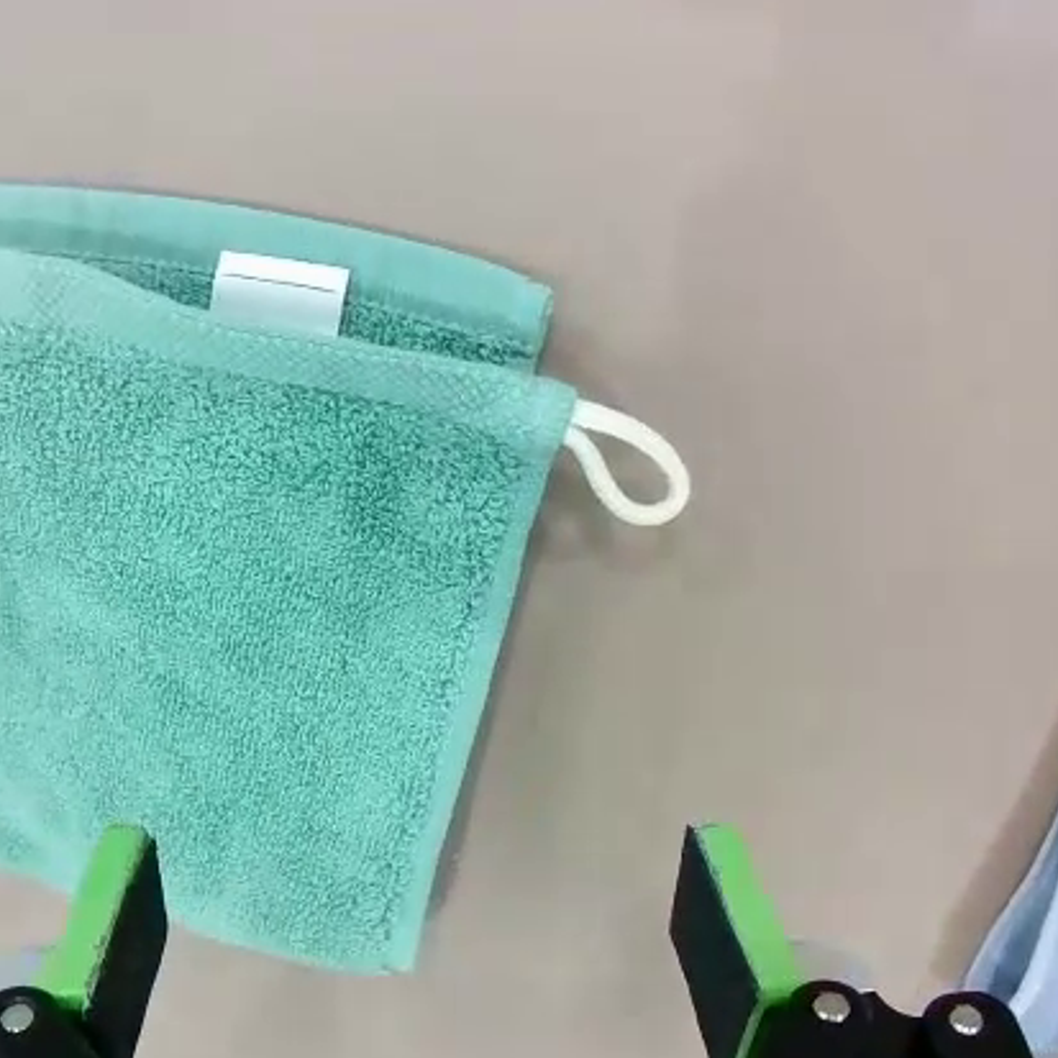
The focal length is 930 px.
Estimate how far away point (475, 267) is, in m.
0.200
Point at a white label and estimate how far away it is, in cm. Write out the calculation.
Position in the image: (280, 290)
Edges: (275, 325), (284, 259)
Size in pixels = sqrt((284 - 275)**2 + (325 - 259)**2) = 67 px
Real size ~ 1.6 cm
Distance = focal length * real size / size in pixels = 930 * 1.6 / 67 = 22.2 cm
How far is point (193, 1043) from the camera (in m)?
0.262
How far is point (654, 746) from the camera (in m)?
0.222
